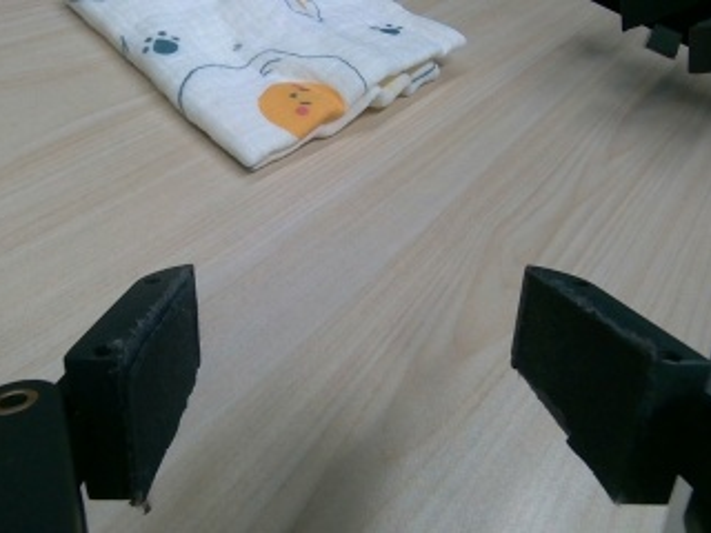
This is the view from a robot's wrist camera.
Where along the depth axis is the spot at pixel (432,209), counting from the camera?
19.3 centimetres.

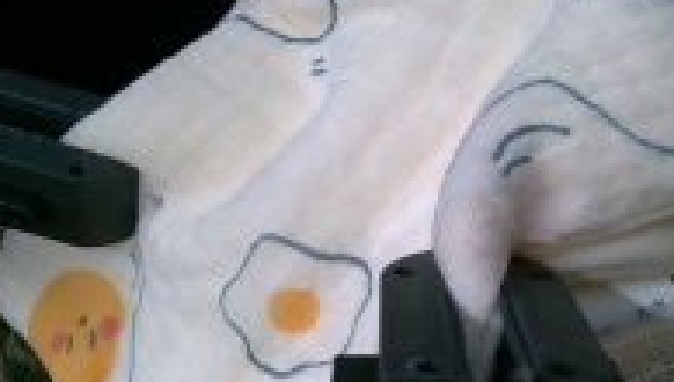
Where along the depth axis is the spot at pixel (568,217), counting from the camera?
10.0 centimetres.

